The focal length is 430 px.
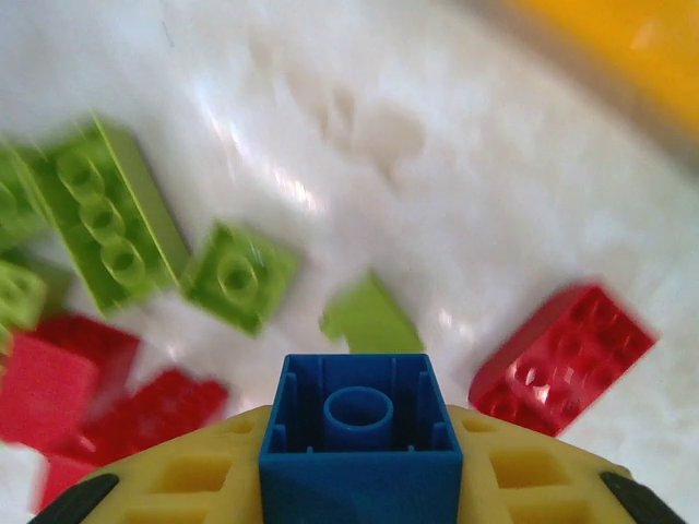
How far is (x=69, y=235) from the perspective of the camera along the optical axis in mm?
149

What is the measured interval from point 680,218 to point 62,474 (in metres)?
0.250

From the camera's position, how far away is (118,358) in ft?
0.523

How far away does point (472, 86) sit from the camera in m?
0.161

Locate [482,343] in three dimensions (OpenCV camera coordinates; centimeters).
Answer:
(5.3, 3.1, 17.1)

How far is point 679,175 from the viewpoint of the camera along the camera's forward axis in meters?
0.162

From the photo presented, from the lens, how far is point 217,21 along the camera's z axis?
161mm

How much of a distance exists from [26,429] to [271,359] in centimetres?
8.7

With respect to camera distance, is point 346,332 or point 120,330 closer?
point 346,332

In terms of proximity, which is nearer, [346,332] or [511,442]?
[511,442]

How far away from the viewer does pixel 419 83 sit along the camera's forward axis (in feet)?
0.530

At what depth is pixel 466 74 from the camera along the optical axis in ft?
0.527

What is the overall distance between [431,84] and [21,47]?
0.159 m

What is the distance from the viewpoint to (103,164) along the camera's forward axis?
149 millimetres

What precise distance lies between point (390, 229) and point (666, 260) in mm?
108

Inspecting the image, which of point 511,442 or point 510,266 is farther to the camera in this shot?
point 510,266

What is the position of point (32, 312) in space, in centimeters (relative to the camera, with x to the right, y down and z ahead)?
(-11.6, 1.7, 15.5)

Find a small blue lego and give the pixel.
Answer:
(359, 420)
